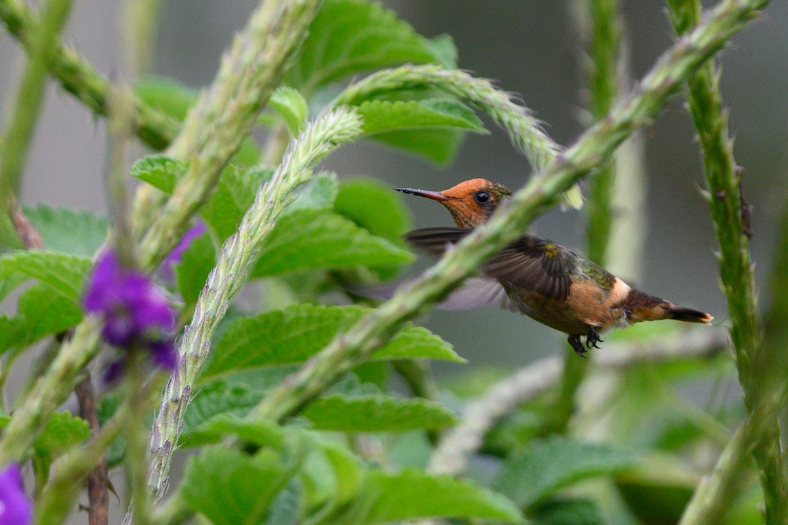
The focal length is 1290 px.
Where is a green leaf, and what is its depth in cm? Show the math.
Location: (308, 340)
Endpoints: (217, 342), (448, 344)
Apparent size = sqrt((448 - 217)**2 + (344 - 342)**2) = 231 px
Real size ~ 4.5 cm
Depth = focal length * real size / apparent size = 1290 * 4.5 / 231 = 25.1 cm
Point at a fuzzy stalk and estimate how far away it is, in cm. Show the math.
Location: (236, 275)
Endpoints: (151, 489), (337, 107)
Apparent size = sqrt((337 - 151)**2 + (489 - 107)**2) = 425 px
Real size ~ 7.5 cm
Depth = focal length * real size / apparent size = 1290 * 7.5 / 425 = 22.8 cm
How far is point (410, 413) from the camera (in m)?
0.248
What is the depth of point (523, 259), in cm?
30.6
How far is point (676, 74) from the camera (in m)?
0.213
